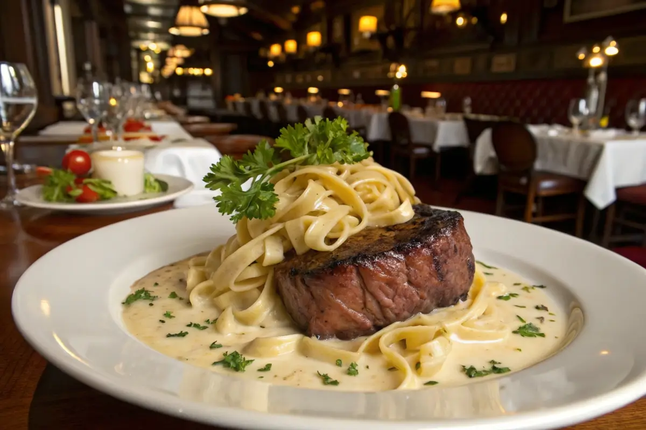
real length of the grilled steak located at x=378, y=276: 9 centimeters.
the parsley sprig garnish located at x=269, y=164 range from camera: 36 centimeters.
